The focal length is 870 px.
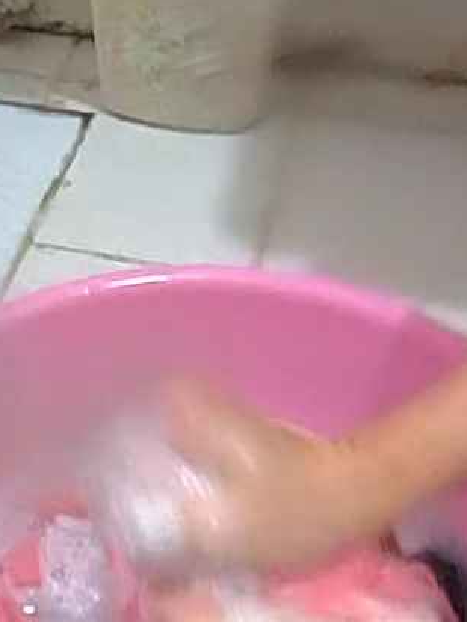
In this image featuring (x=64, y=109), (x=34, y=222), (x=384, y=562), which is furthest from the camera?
(x=64, y=109)

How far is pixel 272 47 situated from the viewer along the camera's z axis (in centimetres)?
100.8

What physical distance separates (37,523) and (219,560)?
0.299 m

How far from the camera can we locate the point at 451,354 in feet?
2.075

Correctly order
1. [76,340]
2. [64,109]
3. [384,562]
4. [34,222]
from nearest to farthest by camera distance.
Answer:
1. [384,562]
2. [76,340]
3. [34,222]
4. [64,109]

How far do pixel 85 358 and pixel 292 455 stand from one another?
302mm

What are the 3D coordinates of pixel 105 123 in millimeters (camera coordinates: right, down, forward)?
(-158, -231, 1065)

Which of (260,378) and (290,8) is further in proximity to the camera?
(290,8)

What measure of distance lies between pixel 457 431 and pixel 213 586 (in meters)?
0.106

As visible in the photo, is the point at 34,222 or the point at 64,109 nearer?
the point at 34,222

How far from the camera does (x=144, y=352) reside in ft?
2.033

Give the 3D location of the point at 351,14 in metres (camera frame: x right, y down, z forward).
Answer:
(0.130, -0.333, 1.008)

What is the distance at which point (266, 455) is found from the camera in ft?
1.096

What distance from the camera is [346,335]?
633 millimetres

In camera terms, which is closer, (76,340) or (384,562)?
(384,562)

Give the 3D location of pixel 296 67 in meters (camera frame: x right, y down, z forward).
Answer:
(0.073, -0.287, 1.048)

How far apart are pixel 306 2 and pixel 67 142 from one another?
31.7cm

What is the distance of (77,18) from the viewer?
1.191 meters

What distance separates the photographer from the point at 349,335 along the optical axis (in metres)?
0.633

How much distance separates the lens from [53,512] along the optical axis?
23.45 inches

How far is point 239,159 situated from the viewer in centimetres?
109.4

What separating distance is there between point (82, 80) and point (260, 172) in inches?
10.03

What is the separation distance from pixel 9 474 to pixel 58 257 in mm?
338
